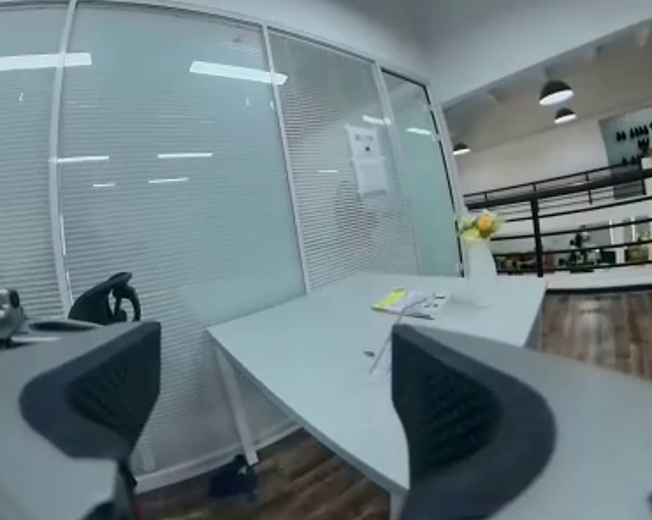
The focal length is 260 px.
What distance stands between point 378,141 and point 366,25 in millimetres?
1212

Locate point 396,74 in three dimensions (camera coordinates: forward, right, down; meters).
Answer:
(2.137, 0.750, -1.702)

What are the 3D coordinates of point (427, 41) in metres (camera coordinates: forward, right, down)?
(2.381, 1.320, -2.400)

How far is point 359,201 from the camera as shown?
1.71m

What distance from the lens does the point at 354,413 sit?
54.3 centimetres

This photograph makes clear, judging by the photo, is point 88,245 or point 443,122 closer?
point 88,245

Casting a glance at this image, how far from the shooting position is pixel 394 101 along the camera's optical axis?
6.909 feet

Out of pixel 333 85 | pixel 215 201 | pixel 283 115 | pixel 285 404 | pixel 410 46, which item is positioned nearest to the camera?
pixel 285 404

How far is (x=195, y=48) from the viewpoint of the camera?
95.1 cm

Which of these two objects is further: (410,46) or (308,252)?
(410,46)

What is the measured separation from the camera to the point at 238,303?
1212mm

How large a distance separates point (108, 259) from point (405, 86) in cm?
277.9

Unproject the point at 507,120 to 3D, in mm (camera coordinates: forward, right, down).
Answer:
(4033, 3388, -2265)

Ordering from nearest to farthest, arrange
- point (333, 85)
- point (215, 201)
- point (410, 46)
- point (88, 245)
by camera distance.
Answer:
1. point (88, 245)
2. point (215, 201)
3. point (333, 85)
4. point (410, 46)

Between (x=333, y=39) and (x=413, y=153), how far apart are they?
1213 mm

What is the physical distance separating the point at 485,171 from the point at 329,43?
4.79 meters

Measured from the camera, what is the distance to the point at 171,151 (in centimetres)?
95.0

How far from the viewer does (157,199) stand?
93.5cm

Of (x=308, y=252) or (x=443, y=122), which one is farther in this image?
(x=443, y=122)

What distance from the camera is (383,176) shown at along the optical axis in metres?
1.88

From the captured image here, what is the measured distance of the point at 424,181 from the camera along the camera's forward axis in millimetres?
2365

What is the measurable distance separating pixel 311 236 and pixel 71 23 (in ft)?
5.46

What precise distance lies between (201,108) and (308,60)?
88.2 cm
